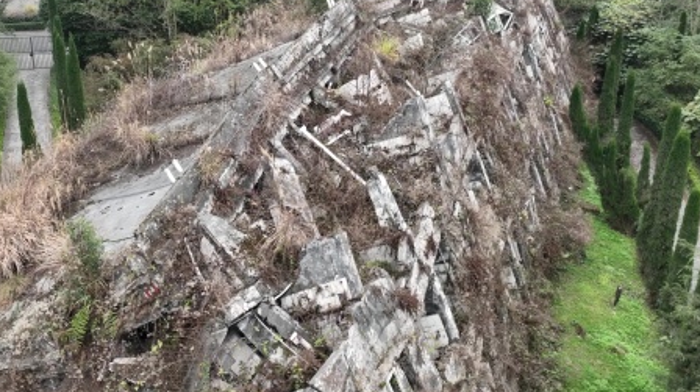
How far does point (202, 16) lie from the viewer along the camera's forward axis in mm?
30061

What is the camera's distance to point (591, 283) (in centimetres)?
1920

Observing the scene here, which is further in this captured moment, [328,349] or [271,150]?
[271,150]

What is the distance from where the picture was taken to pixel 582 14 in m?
37.6

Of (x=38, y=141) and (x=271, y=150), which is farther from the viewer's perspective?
(x=38, y=141)

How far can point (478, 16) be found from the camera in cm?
2389

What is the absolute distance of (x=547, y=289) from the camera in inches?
702

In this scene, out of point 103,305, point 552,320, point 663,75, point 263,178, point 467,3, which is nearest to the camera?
point 103,305

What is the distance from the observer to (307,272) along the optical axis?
10.7m

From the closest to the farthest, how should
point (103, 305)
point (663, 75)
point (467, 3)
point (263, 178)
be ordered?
point (103, 305) → point (263, 178) → point (467, 3) → point (663, 75)

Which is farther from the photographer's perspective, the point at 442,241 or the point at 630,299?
the point at 630,299

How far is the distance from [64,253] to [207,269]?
1964 mm

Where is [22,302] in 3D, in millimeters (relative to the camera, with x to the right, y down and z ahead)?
(-4442, 1445, 10437)

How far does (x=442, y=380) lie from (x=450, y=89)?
22.1 feet

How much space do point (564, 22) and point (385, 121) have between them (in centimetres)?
2482

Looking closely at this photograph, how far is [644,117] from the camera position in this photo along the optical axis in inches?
1206

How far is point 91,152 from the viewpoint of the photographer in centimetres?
1491

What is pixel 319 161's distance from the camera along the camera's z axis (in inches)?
531

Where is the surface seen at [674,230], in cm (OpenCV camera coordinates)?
(759, 79, 1895)

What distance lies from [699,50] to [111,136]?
2429 centimetres

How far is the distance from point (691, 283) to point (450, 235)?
7.65 meters

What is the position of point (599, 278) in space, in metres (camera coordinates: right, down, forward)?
(6.01, 1.99, 19.50)

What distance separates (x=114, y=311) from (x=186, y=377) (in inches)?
49.7
